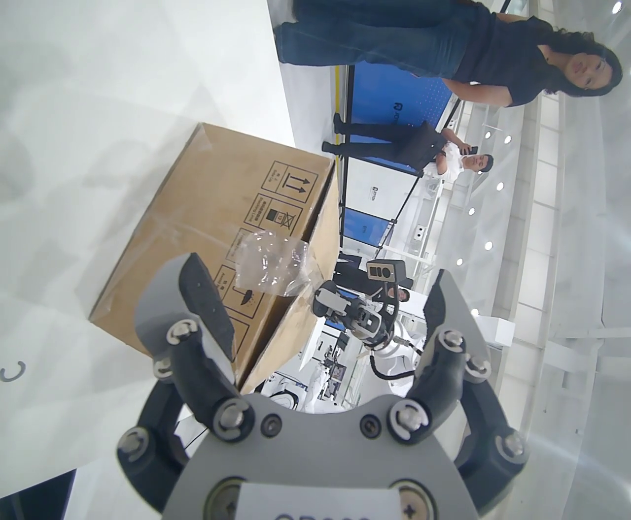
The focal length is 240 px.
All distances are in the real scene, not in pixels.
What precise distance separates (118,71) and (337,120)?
2.712 meters

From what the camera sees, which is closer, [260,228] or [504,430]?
[504,430]

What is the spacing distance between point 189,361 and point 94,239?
0.210m

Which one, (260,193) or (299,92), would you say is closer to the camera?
(260,193)

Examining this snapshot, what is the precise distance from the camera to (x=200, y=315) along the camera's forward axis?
0.289 feet

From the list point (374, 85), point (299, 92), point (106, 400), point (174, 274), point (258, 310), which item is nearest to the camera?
point (174, 274)

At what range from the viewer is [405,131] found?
231.4 centimetres

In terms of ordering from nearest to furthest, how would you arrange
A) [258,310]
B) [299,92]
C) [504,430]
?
[504,430]
[258,310]
[299,92]

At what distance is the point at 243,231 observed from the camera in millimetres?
218

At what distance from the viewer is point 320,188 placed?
8.83 inches

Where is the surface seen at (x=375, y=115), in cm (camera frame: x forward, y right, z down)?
(240.9, 57.4, -150.7)

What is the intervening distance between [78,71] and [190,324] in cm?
20.6

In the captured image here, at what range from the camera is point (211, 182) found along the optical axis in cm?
23.5

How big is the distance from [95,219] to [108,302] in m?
0.078

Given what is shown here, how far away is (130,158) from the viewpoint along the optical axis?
20.2cm

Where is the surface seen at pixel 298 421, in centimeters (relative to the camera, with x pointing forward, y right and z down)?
(6.0, -0.6, 4.2)

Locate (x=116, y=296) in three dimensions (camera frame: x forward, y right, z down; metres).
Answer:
(0.213, -0.192, 0.034)

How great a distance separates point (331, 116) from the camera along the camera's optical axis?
2441 mm

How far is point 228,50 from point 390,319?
0.433 meters

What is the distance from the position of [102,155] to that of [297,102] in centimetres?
183.5

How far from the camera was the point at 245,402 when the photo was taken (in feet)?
0.206

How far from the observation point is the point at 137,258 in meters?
0.221

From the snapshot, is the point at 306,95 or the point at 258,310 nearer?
the point at 258,310
